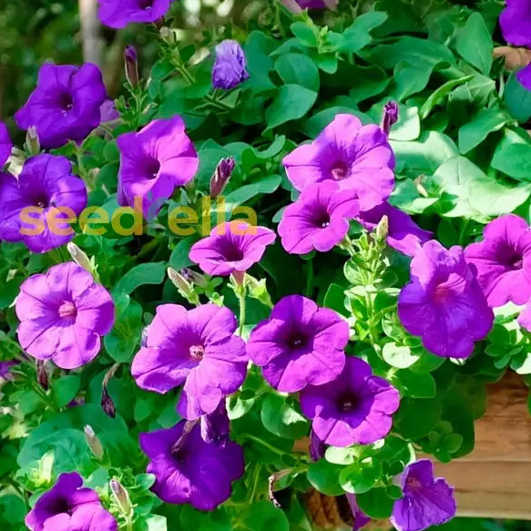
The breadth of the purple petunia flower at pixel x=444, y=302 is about 64 millimeters.
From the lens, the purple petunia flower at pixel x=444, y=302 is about 866 millimeters away.
